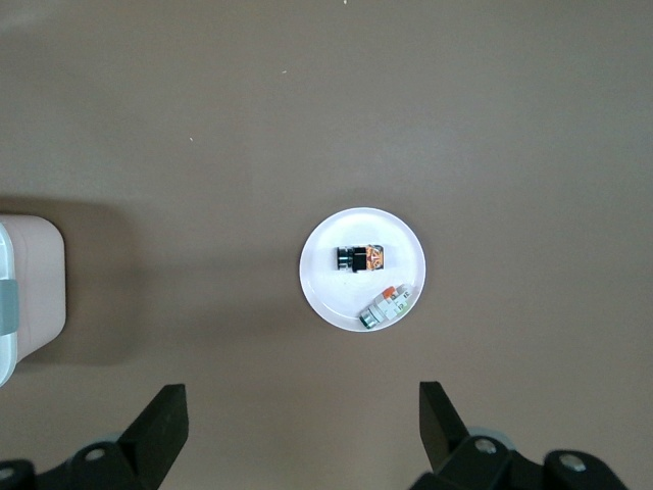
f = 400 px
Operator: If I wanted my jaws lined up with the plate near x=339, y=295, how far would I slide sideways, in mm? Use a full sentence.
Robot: The side offset from the fingertips to the plate near x=339, y=295 works out to 30 mm right.
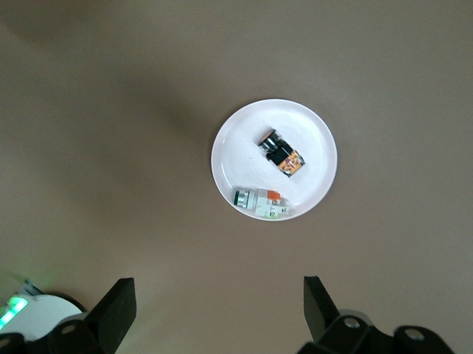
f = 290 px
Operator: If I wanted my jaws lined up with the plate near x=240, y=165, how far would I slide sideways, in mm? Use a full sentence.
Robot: The side offset from the fingertips to the plate works out to 17 mm right.
